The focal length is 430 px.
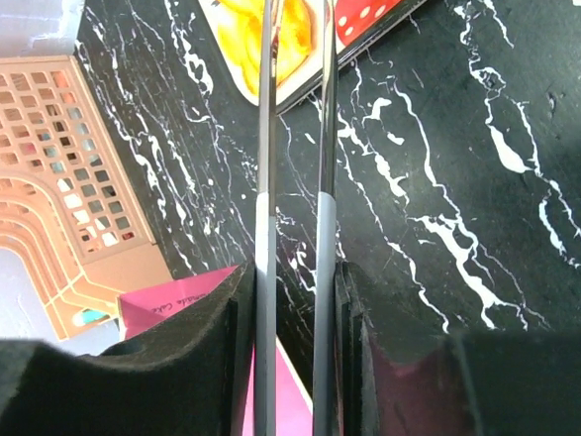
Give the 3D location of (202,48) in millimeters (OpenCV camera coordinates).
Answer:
(-70, -137, 352)

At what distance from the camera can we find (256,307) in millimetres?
133

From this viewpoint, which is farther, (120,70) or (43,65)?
(43,65)

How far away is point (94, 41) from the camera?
0.494m

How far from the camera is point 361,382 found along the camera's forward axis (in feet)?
0.310

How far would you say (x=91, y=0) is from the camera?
469 mm

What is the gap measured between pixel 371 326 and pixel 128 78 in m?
0.454

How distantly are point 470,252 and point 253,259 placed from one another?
208 millimetres

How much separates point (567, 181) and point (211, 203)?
0.307m

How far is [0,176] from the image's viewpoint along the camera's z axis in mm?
471

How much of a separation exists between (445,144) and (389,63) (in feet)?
0.178

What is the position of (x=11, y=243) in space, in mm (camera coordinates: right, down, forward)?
(-454, 41, 729)

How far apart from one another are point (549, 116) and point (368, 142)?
0.336 feet

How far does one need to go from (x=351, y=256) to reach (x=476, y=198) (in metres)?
0.104

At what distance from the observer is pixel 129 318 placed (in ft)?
1.157

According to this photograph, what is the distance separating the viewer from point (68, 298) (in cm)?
60.7

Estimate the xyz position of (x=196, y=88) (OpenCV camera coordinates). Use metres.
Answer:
(-0.080, -0.111, 0.376)

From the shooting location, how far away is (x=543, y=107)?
182 millimetres

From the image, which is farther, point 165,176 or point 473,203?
point 165,176

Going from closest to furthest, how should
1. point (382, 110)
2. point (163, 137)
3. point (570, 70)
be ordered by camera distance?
point (570, 70) → point (382, 110) → point (163, 137)

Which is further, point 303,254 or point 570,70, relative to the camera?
point 303,254

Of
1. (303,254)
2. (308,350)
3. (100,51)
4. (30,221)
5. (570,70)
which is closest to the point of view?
(570,70)

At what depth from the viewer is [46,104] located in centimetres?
51.9
